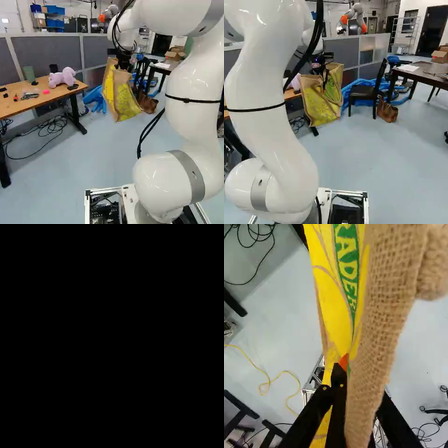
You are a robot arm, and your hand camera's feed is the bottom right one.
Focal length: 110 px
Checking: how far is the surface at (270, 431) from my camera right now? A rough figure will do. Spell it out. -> one hundred seventy-one centimetres
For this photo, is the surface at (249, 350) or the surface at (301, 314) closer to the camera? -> the surface at (301, 314)
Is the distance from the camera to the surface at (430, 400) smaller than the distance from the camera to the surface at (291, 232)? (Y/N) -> N
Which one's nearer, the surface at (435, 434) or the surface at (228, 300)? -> the surface at (228, 300)
